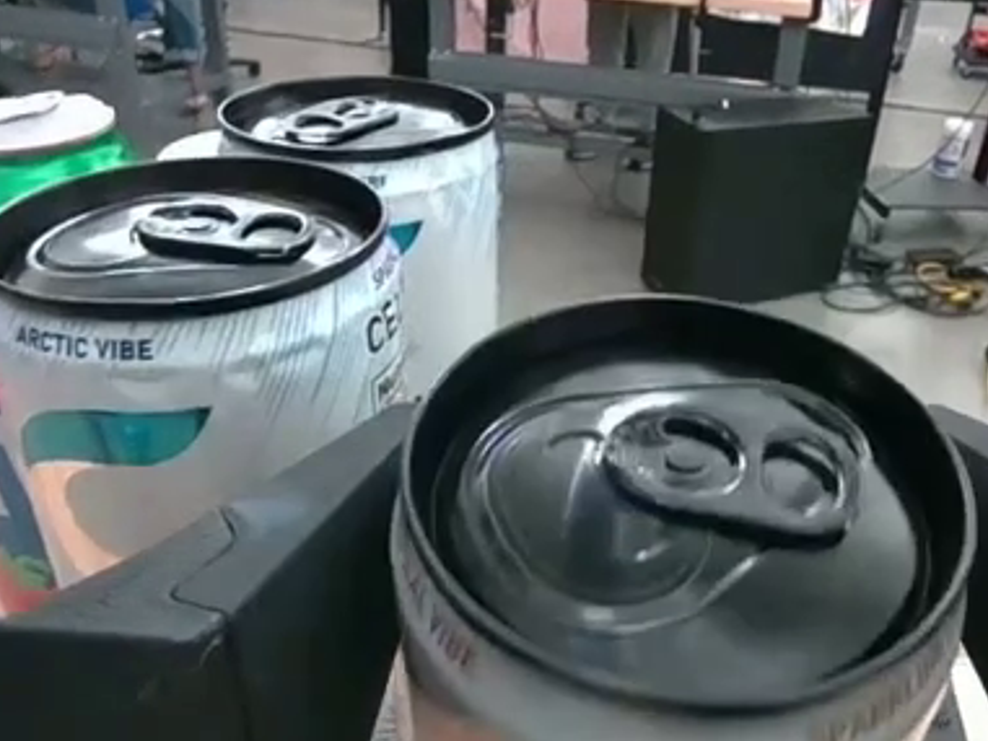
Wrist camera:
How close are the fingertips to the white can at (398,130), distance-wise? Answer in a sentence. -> The distance separating the white can at (398,130) from the fingertips is 9 centimetres.
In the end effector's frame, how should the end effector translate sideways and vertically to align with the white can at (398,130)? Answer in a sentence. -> The sideways and vertical offset from the gripper's axis to the white can at (398,130) is 5 centimetres left and 3 centimetres up.
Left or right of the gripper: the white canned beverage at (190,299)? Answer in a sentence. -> The side of the gripper that the white canned beverage at (190,299) is on is the left.
